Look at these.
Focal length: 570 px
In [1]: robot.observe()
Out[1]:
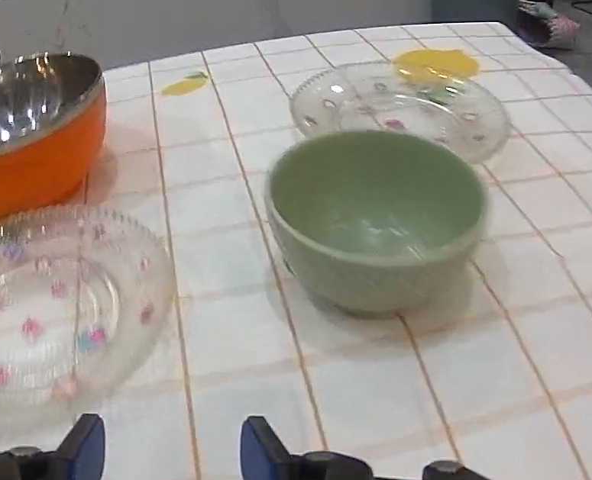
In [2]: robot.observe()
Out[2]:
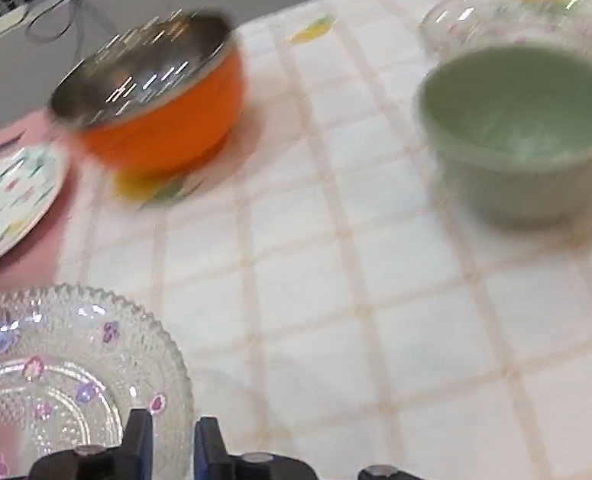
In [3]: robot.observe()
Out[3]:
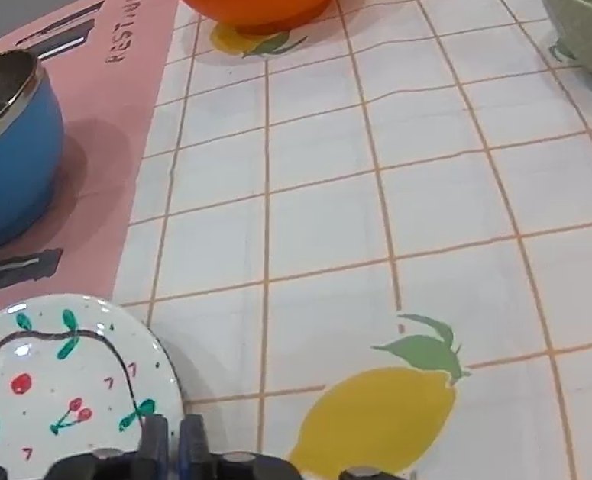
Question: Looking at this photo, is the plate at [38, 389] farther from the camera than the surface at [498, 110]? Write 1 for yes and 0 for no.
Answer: 0

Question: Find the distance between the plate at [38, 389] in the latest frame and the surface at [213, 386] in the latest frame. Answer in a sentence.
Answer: It comes to 0.065 m.

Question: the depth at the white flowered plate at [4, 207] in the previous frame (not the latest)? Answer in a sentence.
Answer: It's 0.393 m away.

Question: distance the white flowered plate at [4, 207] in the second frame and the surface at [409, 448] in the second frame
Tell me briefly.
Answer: approx 0.344 m

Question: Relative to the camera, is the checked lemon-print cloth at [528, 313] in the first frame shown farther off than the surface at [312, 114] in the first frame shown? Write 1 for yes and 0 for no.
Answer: 0

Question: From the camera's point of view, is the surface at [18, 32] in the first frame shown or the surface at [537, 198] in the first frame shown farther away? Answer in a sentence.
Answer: The surface at [18, 32] in the first frame shown is farther.

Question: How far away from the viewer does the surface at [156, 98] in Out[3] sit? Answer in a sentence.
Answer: I'd estimate 0.334 m.

